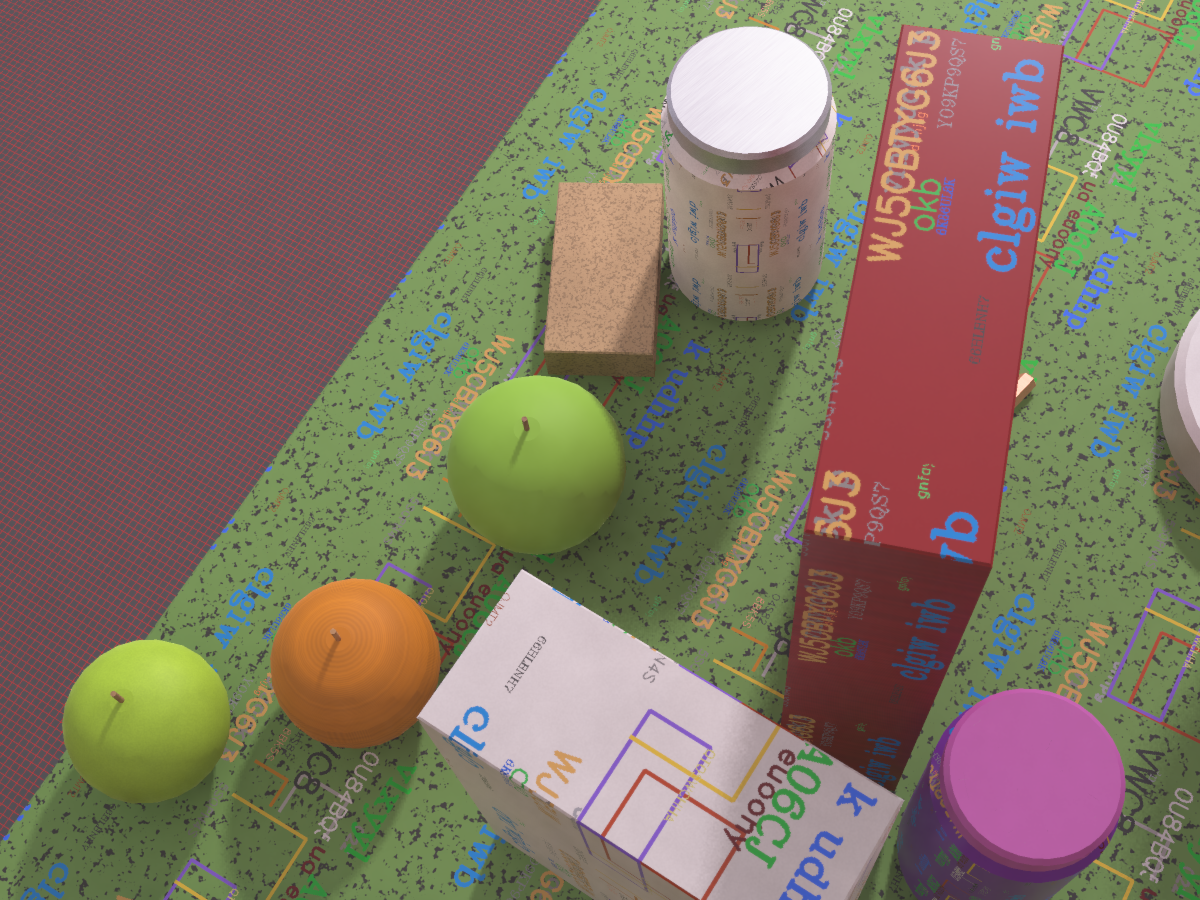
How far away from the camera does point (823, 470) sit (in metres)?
0.450

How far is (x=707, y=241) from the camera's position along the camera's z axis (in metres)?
0.732

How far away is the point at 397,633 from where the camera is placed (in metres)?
0.671

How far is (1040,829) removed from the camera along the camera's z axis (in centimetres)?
53.5

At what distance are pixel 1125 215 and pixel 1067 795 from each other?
37.7 cm

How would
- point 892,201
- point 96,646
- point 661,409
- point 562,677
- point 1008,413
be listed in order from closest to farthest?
point 1008,413 < point 892,201 < point 562,677 < point 661,409 < point 96,646

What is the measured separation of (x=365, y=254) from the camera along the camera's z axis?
6.306 feet

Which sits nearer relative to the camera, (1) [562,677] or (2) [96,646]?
(1) [562,677]

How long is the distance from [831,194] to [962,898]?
0.381 metres

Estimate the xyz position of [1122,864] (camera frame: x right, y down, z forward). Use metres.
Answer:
(0.226, 0.179, 0.668)

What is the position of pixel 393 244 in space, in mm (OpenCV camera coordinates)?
(-257, -256, 1925)

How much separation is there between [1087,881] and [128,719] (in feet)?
1.369

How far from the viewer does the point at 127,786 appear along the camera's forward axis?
66.7cm

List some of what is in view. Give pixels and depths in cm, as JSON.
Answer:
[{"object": "jar", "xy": [747, 171], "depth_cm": 67.7}]

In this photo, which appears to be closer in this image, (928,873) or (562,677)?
(562,677)

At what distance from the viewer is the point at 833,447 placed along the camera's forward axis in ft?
1.485

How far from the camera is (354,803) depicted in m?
0.705

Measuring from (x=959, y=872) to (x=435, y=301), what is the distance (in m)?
0.401
